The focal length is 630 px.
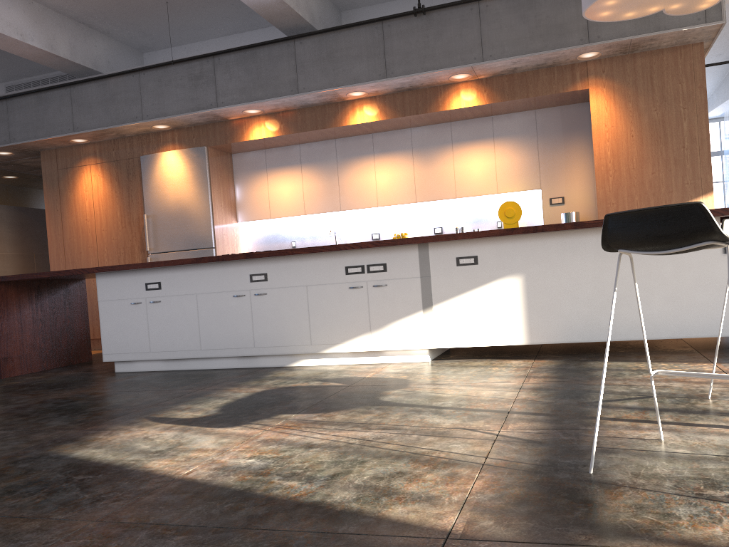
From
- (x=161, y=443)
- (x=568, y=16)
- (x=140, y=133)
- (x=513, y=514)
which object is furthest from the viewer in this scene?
(x=140, y=133)

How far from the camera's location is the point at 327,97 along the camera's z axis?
700 centimetres

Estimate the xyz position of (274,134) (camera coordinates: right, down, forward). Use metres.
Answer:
(-1.38, -1.80, 7.46)

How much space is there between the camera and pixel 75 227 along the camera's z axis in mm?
8339

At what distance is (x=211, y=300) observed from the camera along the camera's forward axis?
5370 millimetres

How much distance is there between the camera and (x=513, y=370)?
13.6 ft

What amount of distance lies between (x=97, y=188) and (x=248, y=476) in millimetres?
7089

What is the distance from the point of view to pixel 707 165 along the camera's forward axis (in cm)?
612

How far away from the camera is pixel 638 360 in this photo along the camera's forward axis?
13.8ft

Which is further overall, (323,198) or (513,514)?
(323,198)

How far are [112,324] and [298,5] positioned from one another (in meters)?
3.70

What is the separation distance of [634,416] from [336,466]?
1.32 m

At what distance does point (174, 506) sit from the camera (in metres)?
2.01

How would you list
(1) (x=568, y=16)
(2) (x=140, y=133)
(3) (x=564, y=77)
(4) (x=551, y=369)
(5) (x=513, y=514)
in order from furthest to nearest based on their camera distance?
(2) (x=140, y=133) > (3) (x=564, y=77) > (1) (x=568, y=16) > (4) (x=551, y=369) > (5) (x=513, y=514)

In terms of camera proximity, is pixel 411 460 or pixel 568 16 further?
pixel 568 16

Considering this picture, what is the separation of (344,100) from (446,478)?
5.82 metres

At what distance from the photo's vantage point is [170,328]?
5.50m

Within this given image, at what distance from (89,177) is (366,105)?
12.8 ft

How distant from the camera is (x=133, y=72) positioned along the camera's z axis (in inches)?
287

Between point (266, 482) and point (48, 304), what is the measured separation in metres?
5.32

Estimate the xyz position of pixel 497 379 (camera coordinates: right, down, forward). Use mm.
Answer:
(653, 567, 3855)

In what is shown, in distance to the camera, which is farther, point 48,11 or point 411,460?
point 48,11

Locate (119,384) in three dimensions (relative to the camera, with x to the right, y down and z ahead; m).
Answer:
(-2.12, 0.76, 4.90)
